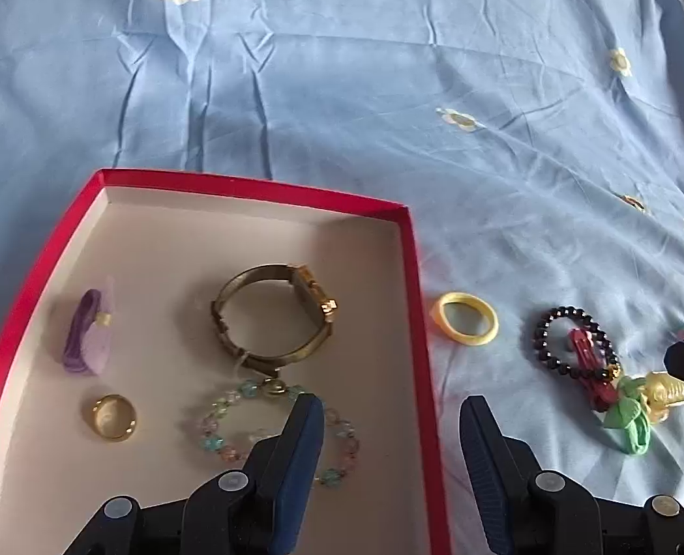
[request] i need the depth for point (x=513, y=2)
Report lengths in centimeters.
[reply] It's about 39.8 centimeters away.
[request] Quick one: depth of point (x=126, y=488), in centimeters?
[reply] Somewhere near 14.0 centimeters.
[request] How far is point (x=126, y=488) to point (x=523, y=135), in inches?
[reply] The distance is about 17.7 inches.
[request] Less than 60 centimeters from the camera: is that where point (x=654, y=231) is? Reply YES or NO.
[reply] YES
